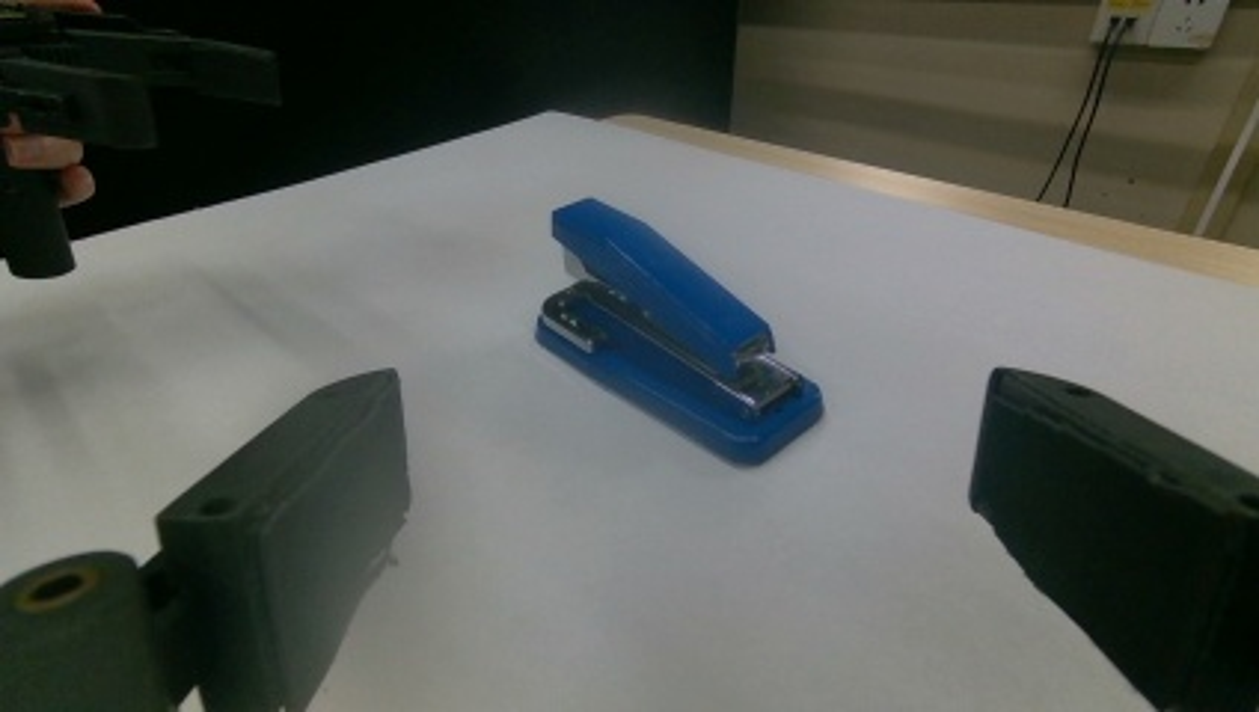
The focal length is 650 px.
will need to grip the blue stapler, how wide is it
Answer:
5.7 centimeters
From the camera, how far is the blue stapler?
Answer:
26.5 centimeters
